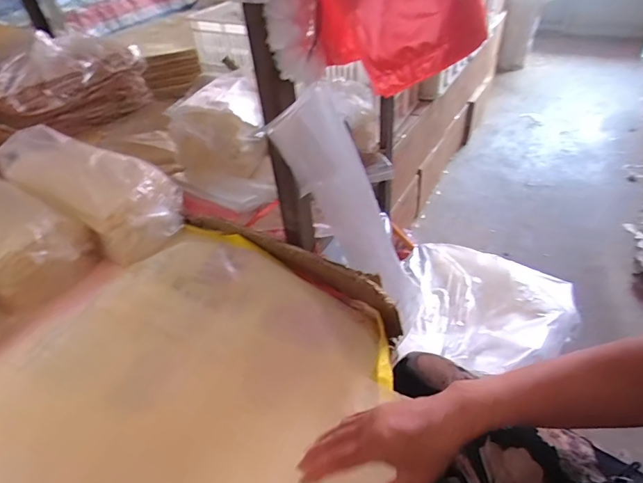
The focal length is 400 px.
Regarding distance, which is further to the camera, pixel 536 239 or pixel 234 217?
pixel 536 239

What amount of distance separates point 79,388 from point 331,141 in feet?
1.43

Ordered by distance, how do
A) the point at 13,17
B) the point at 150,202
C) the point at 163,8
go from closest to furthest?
the point at 150,202 → the point at 13,17 → the point at 163,8

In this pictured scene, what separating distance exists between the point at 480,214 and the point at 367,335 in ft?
3.68

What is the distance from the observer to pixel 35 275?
55.9cm

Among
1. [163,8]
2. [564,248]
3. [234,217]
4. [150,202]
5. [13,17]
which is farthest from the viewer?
[163,8]

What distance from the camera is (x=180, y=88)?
53.06 inches

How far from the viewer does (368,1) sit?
332 mm

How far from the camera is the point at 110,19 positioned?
2.01 m

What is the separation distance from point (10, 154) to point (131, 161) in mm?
231

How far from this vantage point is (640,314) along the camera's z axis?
1137mm

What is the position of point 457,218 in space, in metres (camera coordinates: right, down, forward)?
(0.508, -0.087, 1.503)

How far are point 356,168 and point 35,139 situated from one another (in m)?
0.55

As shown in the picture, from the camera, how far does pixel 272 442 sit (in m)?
0.45

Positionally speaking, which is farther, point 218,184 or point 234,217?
point 218,184

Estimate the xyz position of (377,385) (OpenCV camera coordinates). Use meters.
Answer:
(0.069, 0.176, 0.488)

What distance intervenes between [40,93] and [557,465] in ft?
4.00

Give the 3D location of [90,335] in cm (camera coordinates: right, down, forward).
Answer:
(-31.5, 12.7, 54.5)

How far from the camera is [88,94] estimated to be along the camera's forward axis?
3.462 feet

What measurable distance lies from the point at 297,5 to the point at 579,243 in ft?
4.42

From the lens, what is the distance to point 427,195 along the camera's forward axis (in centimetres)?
169.8

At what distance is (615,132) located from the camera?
1.92 m

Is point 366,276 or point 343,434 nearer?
point 343,434
